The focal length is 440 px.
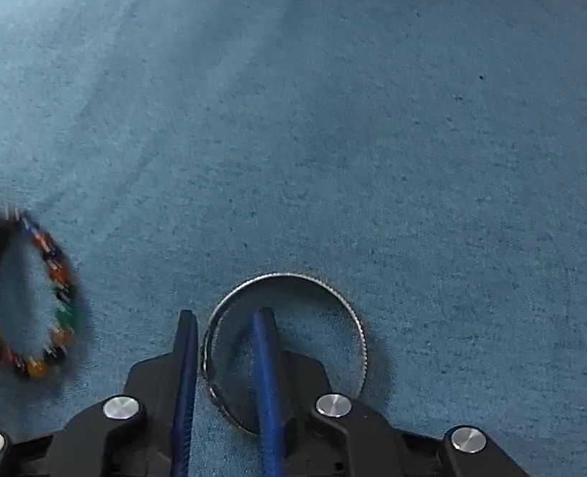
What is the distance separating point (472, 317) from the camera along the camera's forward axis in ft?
0.386

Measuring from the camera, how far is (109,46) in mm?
176

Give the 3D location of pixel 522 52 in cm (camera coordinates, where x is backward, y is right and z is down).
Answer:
(-13.9, 8.8, -6.6)

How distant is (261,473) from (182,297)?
2.31 inches

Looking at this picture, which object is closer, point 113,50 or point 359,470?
point 359,470

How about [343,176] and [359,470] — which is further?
[343,176]

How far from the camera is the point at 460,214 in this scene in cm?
12.7

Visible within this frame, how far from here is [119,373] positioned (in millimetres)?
129

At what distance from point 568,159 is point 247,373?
4.83 inches

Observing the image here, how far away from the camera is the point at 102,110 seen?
0.164m

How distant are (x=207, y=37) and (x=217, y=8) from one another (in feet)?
0.058

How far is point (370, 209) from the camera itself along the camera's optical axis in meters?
0.132

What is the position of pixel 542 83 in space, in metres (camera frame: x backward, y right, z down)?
(-0.134, 0.092, -0.052)

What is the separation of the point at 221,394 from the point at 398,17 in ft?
0.483

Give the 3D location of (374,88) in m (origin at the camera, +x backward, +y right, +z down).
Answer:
(-0.145, 0.029, -0.051)

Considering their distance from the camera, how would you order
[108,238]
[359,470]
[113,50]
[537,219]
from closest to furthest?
[359,470] < [537,219] < [108,238] < [113,50]

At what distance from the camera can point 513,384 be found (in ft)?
0.359

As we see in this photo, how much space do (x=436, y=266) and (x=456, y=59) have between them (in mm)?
76

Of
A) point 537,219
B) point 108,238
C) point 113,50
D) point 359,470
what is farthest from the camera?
point 113,50

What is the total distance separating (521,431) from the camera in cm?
10.5

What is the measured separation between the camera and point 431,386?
0.114 metres

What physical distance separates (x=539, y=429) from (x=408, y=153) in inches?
3.67

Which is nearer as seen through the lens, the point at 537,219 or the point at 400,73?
the point at 537,219
